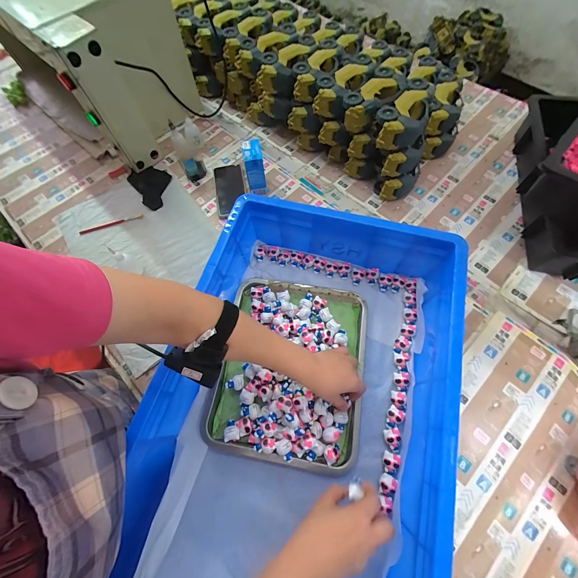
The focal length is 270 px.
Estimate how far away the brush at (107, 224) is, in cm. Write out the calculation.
Edges: (78, 233), (143, 215)
True size across the view ≈ 16.6 cm
Size in the image = √((143 − 78)² + (233 − 215)²) = 67 px
Depth = focal length × true size / size in the image = 270 × 16.6 / 67 = 66.9 cm
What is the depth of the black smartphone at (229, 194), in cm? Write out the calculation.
Edges: (219, 167), (226, 218)
True size across the view ≈ 13.2 cm
Size in the image = √((226 − 219)² + (218 − 167)²) = 51 px
Depth = focal length × true size / size in the image = 270 × 13.2 / 51 = 69.9 cm
